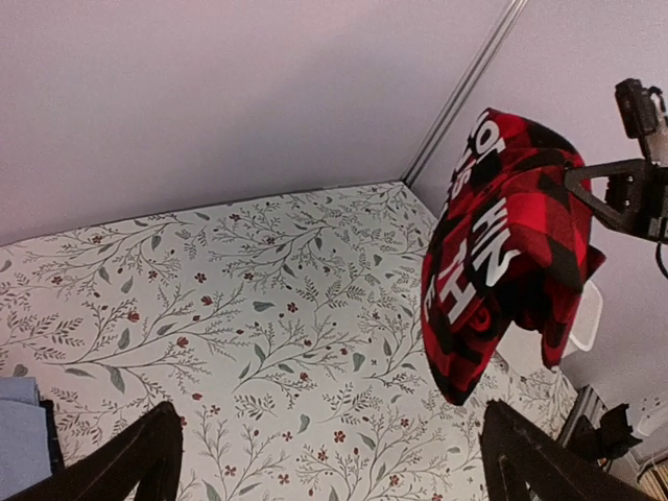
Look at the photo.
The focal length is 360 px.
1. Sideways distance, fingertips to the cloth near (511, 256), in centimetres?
right 11.5 cm
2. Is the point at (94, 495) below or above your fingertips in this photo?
below
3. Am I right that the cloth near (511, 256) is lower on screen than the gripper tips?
no
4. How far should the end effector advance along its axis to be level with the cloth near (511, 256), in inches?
4.8 in
